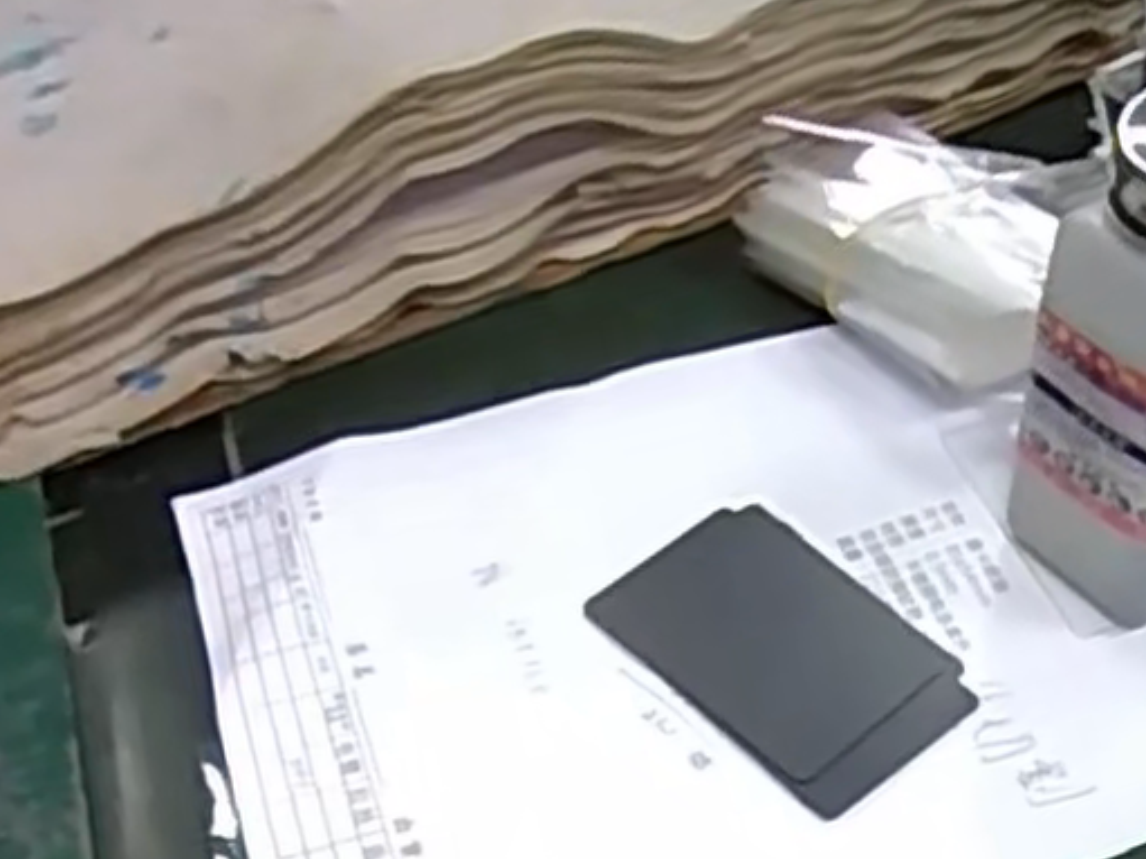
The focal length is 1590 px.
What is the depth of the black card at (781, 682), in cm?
41.6
